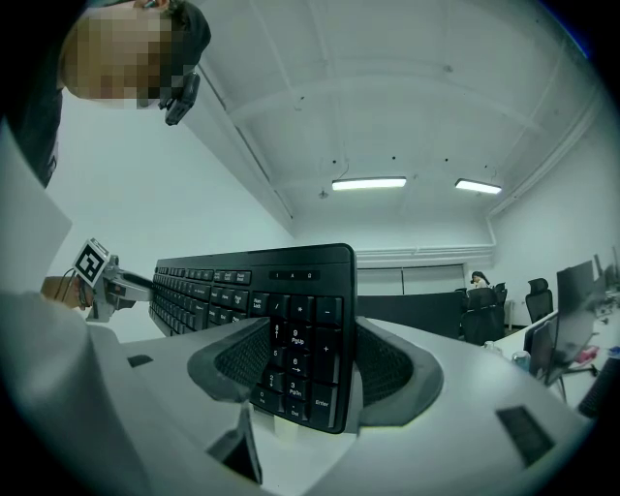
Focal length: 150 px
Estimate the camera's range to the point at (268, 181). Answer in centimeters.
About 280.6 centimeters from the camera.
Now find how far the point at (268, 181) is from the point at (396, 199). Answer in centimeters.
It comes to 291.4 centimeters.
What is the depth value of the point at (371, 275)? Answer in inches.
Maybe 135.1 inches.
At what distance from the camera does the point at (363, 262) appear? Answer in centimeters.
Approximately 337.0 centimeters.
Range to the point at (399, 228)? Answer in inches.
125.4 inches.
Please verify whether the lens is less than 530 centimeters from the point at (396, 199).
Yes
